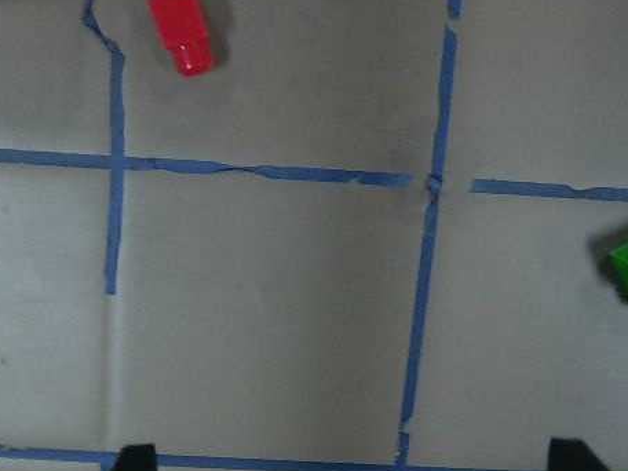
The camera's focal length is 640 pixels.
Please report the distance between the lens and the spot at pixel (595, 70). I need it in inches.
Roughly 18.8 inches from the viewpoint.
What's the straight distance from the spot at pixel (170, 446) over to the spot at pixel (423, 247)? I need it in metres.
About 0.260 metres apart.
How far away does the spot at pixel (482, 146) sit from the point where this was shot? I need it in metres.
Roughly 0.485 metres.
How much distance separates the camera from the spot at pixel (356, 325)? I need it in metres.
Roughly 0.509 metres from the viewpoint.
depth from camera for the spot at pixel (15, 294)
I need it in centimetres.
Estimated at 49.0 centimetres.
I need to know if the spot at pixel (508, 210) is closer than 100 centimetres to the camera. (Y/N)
Y
